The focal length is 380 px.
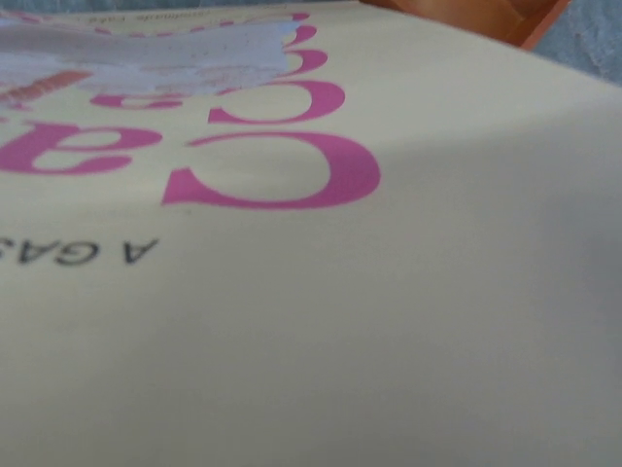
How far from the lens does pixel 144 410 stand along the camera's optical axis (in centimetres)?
3.6

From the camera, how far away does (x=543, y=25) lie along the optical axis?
0.796 ft

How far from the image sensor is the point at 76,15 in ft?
0.828

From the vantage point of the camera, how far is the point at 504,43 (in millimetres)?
279

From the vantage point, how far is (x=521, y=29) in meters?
0.270

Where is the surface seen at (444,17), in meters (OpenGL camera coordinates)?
(0.100, 0.161, -0.278)

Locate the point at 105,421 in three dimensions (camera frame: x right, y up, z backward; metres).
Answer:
(-0.019, -0.017, -0.035)

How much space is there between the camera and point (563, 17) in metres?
0.293

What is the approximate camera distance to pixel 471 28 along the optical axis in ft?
0.922

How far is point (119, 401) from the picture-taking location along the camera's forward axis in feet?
0.118

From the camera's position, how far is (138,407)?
0.117 ft
